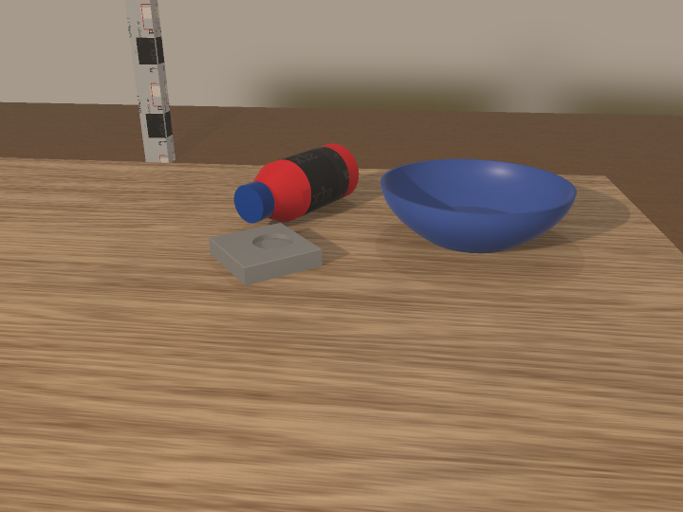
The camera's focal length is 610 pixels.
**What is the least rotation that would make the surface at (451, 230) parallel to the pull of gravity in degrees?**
approximately 33°

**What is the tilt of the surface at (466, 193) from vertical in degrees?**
approximately 46°

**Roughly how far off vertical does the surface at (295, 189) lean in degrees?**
approximately 19°

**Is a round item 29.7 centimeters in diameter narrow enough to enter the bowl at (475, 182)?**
no

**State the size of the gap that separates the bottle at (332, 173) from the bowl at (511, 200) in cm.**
approximately 4.7 centimeters

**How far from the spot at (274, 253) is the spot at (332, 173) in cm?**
approximately 12.6 centimeters

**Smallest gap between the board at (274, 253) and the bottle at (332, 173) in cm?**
approximately 0.9 centimeters

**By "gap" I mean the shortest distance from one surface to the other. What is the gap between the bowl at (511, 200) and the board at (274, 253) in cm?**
approximately 6.2 centimeters

